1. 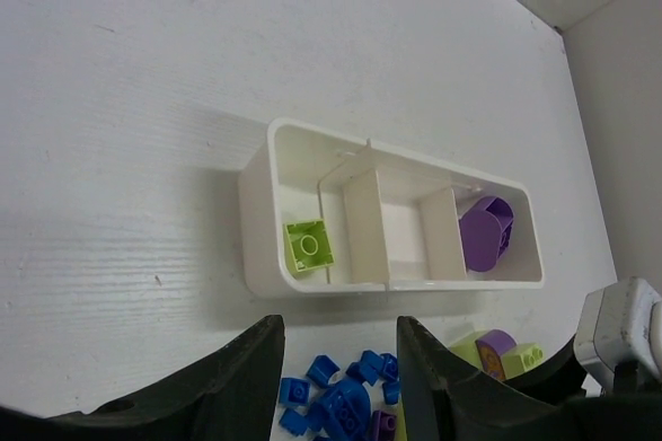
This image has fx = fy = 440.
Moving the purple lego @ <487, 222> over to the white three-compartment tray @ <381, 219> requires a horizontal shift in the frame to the left.
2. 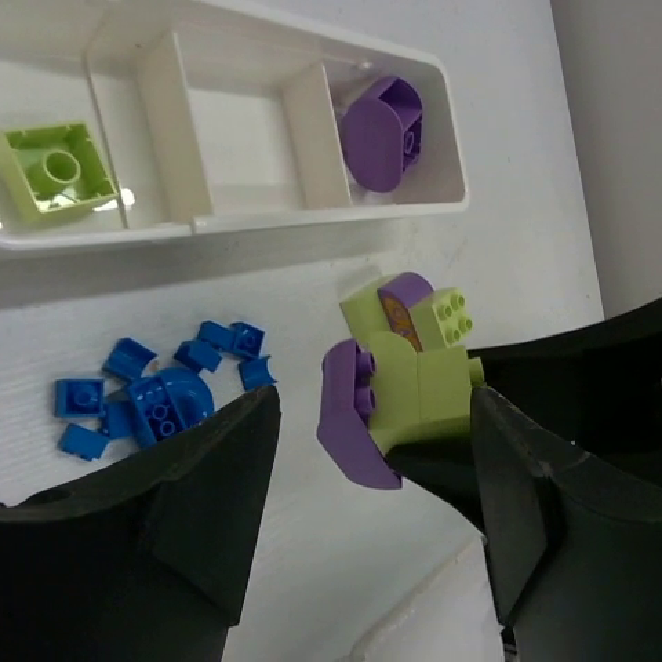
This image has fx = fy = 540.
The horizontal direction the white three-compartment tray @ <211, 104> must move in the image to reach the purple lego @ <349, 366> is right.
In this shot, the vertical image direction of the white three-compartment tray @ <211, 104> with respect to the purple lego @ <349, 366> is up.
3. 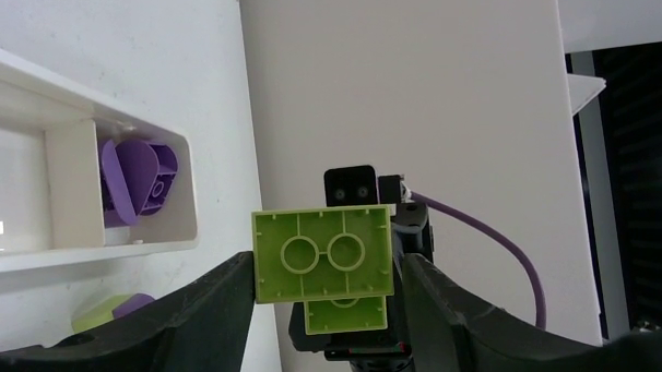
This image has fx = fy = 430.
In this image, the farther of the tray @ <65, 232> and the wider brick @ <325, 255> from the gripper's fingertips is the tray.
